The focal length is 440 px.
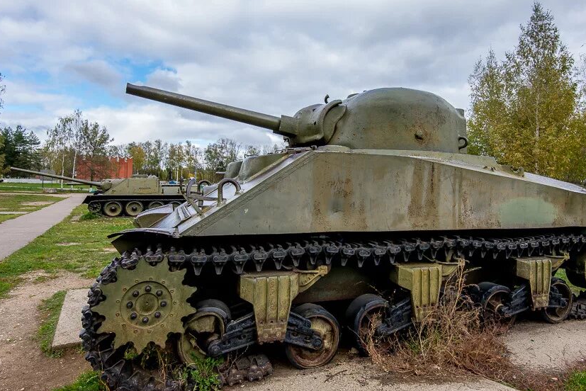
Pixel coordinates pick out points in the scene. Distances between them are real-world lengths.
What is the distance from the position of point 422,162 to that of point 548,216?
81.2 inches

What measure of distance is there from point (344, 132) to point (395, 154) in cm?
74

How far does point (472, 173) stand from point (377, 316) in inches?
75.4

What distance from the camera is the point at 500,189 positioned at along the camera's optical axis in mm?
5171

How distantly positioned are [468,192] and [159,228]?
3387 millimetres

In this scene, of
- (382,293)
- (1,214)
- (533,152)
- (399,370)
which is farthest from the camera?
(1,214)

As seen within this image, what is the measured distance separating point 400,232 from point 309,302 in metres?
1.31

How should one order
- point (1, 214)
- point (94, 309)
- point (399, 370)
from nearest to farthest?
point (94, 309) → point (399, 370) → point (1, 214)

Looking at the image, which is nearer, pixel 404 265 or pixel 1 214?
pixel 404 265

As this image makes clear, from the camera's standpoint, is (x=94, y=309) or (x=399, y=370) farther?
(x=399, y=370)

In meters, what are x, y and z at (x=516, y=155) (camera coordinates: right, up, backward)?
(8.48, 1.52, -16.80)

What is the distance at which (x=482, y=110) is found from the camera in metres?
21.3

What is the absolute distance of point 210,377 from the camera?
4.12 m

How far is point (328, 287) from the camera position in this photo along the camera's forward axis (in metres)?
5.23

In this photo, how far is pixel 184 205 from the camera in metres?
5.87

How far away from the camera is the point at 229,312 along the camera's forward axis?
4448mm

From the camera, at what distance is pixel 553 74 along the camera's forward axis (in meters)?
17.1

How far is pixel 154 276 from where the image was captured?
3.91 metres

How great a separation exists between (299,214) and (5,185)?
2246 inches

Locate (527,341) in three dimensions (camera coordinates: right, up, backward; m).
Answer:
(2.87, -1.78, -5.52)

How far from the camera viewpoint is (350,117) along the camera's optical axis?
572cm

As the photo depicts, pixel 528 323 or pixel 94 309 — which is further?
pixel 528 323

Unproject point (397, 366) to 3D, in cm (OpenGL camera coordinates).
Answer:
(106, -174, -457)
